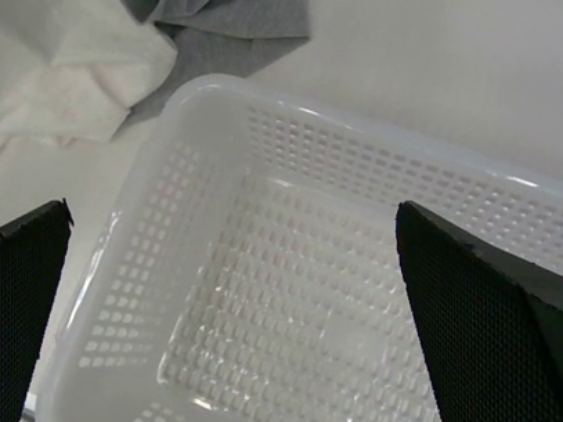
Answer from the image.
Operator: gripper pushed 100mm where it points... still short of the single white basket at (381, 136)? True or false?
Robot: True.
Operator: Is the single white basket at (381, 136) to the gripper's left or to its right? Tell me briefly.
Robot: Going by the photo, right.
